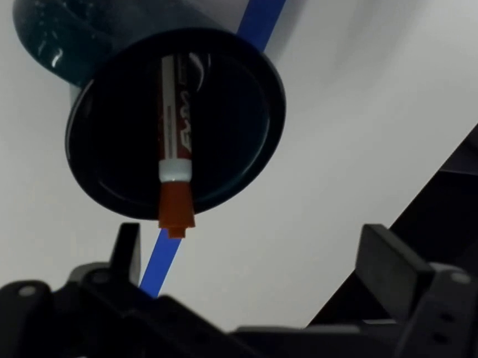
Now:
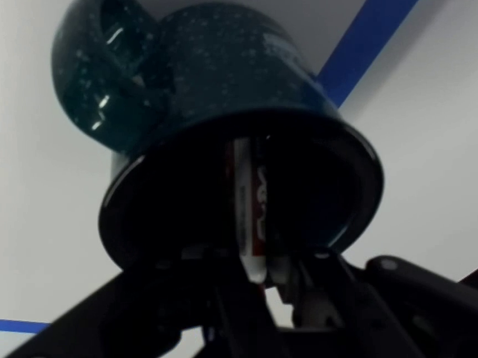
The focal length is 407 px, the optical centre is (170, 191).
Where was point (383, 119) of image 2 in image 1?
[294, 73]
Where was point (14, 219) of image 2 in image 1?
out of view
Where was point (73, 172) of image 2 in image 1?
[37, 146]
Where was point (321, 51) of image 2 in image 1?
[233, 15]
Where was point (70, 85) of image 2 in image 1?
[31, 28]
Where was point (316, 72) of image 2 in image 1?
[232, 34]
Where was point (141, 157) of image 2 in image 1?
[94, 76]
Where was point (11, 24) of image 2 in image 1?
out of view
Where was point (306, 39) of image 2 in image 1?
[219, 6]
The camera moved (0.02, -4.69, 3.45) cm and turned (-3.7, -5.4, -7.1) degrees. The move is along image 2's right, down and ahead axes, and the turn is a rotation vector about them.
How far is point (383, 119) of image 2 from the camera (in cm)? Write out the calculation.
Same point in image 1: (294, 73)
Lens distortion: small
With the camera's turn undone = (294, 73) rotated by (3.7, 5.4, 7.1) degrees = (357, 59)
Parallax in y = 59 − 119 = -60 px
Pixels from centre = 59 − 191 = -132 px
Depth = (focal length × move down − pixels from centre × move ahead) / parallax = (407 × (-4.69) − (-132) × 3.45) / (-60) = (-1908.83 − (-455.4)) / (-60) = -1453.43 / (-60) = 24.2 cm
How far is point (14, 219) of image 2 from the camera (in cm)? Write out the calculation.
Same point in image 1: out of view, so can't triangulate
Depth by eye ≈ 27.7 cm
